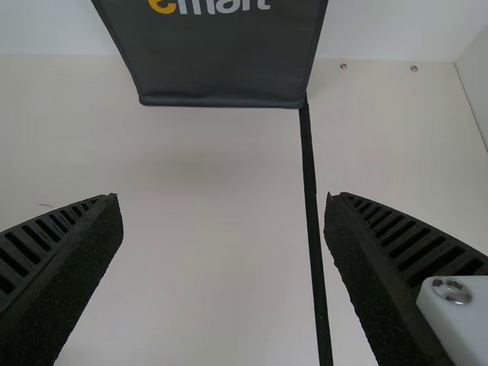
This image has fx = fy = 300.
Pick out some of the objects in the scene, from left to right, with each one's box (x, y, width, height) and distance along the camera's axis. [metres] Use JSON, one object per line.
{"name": "dark gray emart bag", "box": [92, 0, 235, 108], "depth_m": 0.446}
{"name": "black strap", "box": [299, 98, 34, 268], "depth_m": 0.434}

